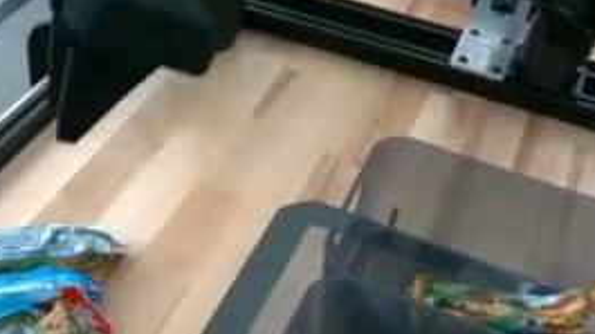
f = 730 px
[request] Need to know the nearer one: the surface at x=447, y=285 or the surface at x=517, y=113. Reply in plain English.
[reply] It looks like the surface at x=447, y=285 is nearer.
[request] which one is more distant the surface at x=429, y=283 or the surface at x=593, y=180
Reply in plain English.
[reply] The surface at x=593, y=180 is the more distant one.
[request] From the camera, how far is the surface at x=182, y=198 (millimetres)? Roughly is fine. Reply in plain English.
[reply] Its depth is about 548mm.
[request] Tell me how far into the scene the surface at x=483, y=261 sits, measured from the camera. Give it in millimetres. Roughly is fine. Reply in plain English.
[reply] Looks like 541mm.
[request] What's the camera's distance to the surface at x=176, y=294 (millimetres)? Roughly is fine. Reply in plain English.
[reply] Its depth is about 476mm.
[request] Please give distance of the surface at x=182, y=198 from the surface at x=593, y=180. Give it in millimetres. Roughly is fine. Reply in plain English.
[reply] Approximately 337mm.
